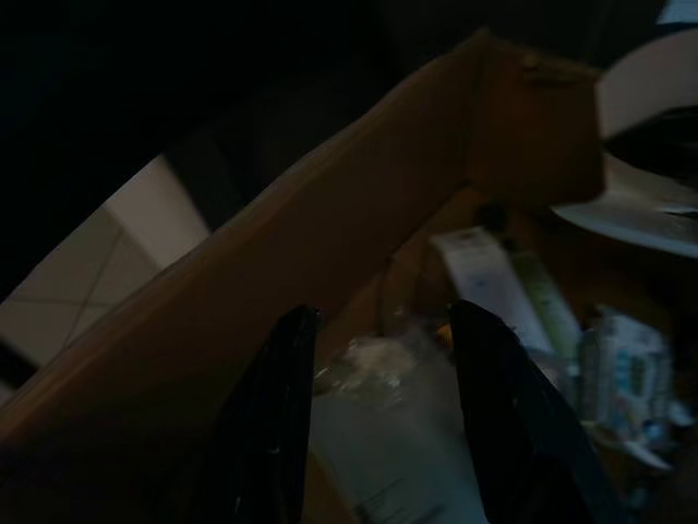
> How far away does the white tube seen at (480, 274) sit from the point where this was shot?
roughly 359 mm
> How far away does pixel (393, 365) sit from the point where this was shot?
roughly 333 mm
> How far away does pixel (568, 372) sit from the point where this was shot?
roughly 318 mm
> How far away does pixel (527, 273) sit from the point where this was shot?
roughly 367 mm
> How far away does pixel (147, 286) sit from the point where this was shot?
roughly 236 mm
